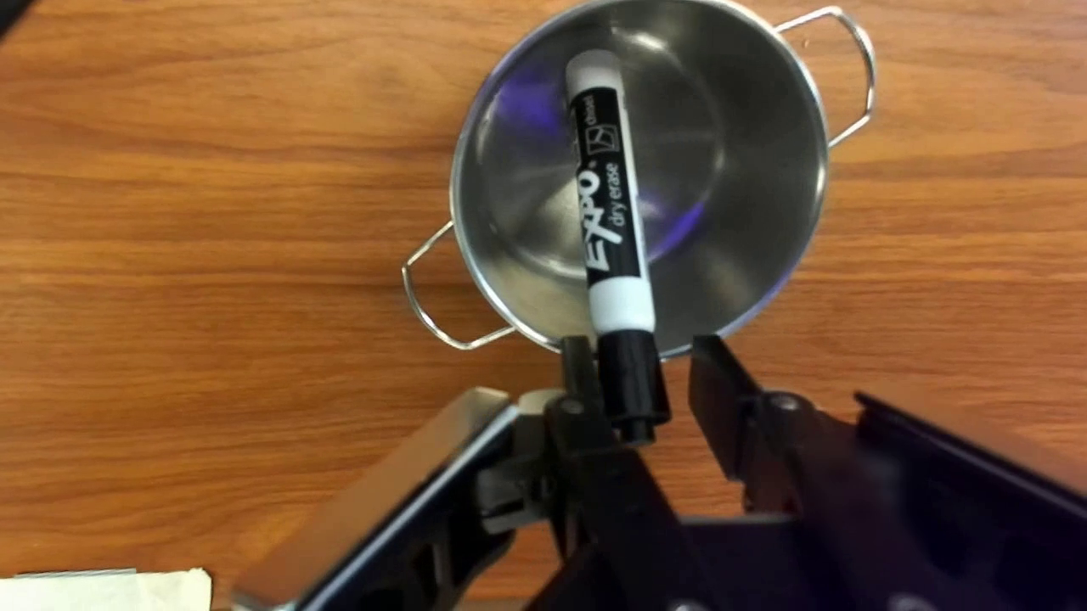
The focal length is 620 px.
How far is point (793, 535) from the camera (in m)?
0.093
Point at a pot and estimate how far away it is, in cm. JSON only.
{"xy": [768, 170], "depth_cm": 17.1}
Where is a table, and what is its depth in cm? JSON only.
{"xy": [256, 213], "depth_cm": 21.1}
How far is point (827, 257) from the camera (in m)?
0.229
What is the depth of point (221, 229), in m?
0.212
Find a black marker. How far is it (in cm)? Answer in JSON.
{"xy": [611, 195], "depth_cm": 16.1}
